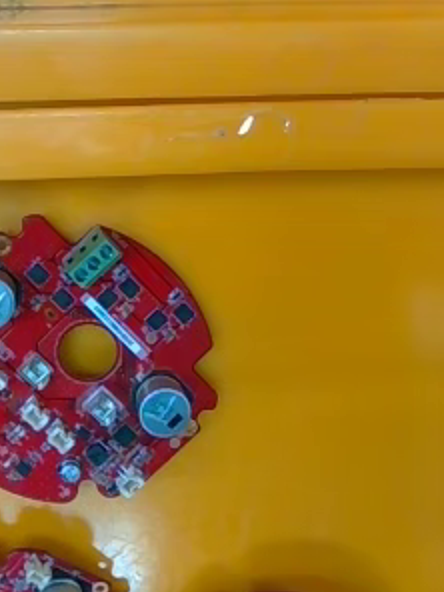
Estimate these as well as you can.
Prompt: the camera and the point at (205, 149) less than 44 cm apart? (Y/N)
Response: Y

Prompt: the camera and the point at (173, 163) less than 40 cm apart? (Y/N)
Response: Y

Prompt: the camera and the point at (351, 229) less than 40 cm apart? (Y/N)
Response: Y

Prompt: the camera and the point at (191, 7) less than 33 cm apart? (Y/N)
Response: Y

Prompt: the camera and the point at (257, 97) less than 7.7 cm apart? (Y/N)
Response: N

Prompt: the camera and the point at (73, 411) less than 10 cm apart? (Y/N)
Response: N

